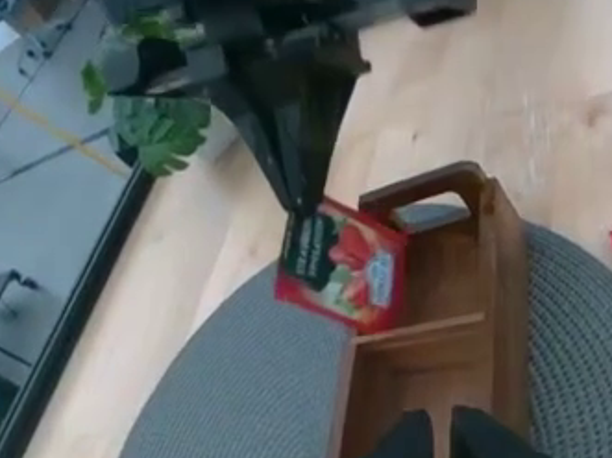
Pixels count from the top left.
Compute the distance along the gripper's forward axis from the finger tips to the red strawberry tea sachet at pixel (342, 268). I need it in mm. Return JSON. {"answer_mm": 194}
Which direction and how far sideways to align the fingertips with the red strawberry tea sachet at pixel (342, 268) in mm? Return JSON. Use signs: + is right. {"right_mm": -29}
